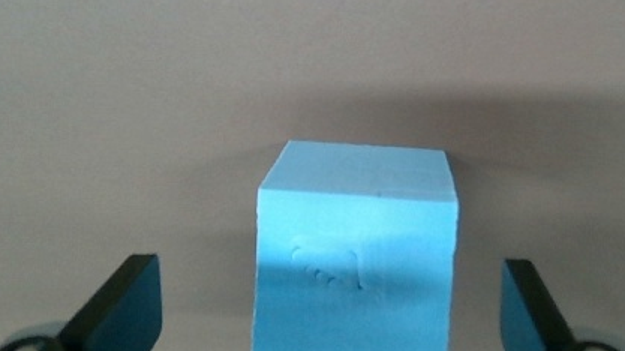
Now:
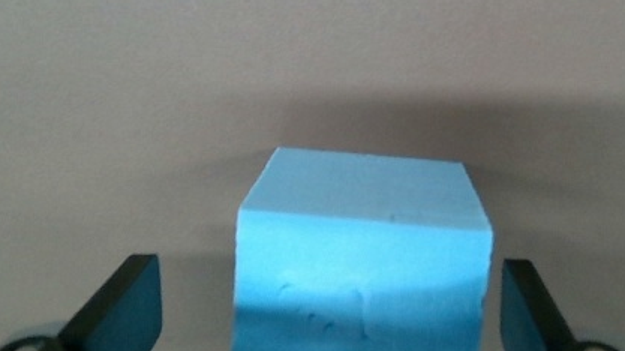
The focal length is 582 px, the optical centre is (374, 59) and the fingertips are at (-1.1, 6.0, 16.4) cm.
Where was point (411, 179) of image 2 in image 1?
[397, 163]
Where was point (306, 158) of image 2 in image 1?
[313, 148]
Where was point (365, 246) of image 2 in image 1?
[358, 216]
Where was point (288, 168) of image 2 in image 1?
[297, 157]
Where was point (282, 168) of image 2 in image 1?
[292, 157]
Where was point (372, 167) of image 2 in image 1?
[366, 154]
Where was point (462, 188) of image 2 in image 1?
[440, 170]
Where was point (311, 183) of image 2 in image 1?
[315, 169]
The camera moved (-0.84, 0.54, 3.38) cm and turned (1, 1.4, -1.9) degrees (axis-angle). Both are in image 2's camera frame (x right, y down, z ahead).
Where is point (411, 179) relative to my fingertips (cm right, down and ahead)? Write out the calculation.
In image 1: (397, 163)
Lens distortion: small
With the camera's turn undone = (397, 163) rotated by (-1, -1.4, 1.9) degrees = (379, 174)
Shift in x = 379 - 411 = -32 px
Pixels from centre = 379 - 374 = 5 px
Depth = (focal length × move right - pixels from centre × move ahead) / shift = (582 × (-0.84) - 5 × 3.38) / (-32) = (-488.88 - 16.9) / (-32) = -505.78 / (-32) = 15.8 cm
Right of the camera = (x - centre x) × depth / focal length = (411 - 374) × 15.8 / 582 = 1.0 cm
Down from the camera = (y - centre y) × depth / focal length = (179 - 59) × 15.8 / 582 = 3.3 cm
Offset = (right, down, depth) - fingertips = (1.0, 3.3, 15.8) - (-1.1, 6.0, 16.4) = (2.1, -2.7, -0.6) cm
Is that point where the fingertips would close? no
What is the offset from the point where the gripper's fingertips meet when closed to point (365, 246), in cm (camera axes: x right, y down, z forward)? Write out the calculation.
In image 1: (358, 216)
Lens distortion: small
With the camera's turn undone = (358, 216) rotated by (-1, -1.4, 1.9) degrees = (338, 226)
Shift in x = 338 - 365 = -27 px
Pixels from centre = 338 - 374 = -36 px
Depth = (focal length × move right - pixels from centre × move ahead) / shift = (582 × (-0.84) - (-36) × 3.38) / (-27) = (-488.88 - (-121.68)) / (-27) = -367.2 / (-27) = 13.6 cm
Right of the camera = (x - centre x) × depth / focal length = (365 - 374) × 13.6 / 582 = -0.2 cm
Down from the camera = (y - centre y) × depth / focal length = (246 - 59) × 13.6 / 582 = 4.4 cm
Offset = (right, down, depth) - fingertips = (-0.2, 4.4, 13.6) - (-1.1, 6.0, 16.4) = (0.9, -1.6, -2.8) cm
Is that point where the fingertips would close? no
